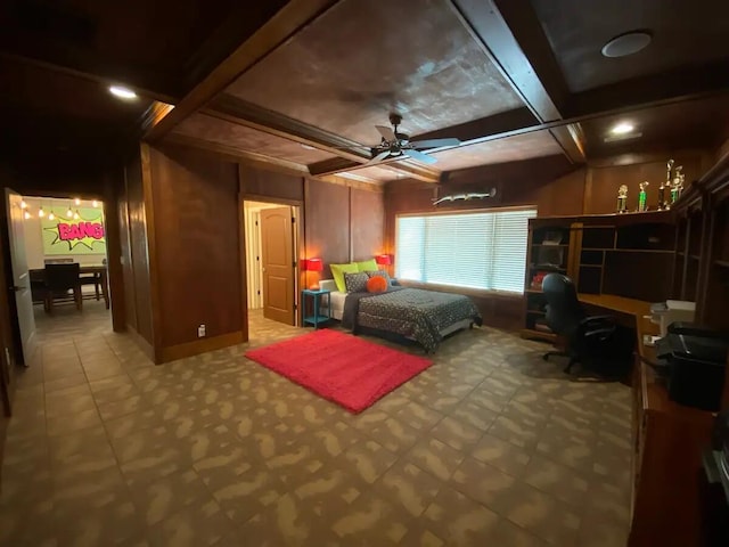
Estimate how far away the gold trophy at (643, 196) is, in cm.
368.0
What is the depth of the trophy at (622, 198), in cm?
385.4
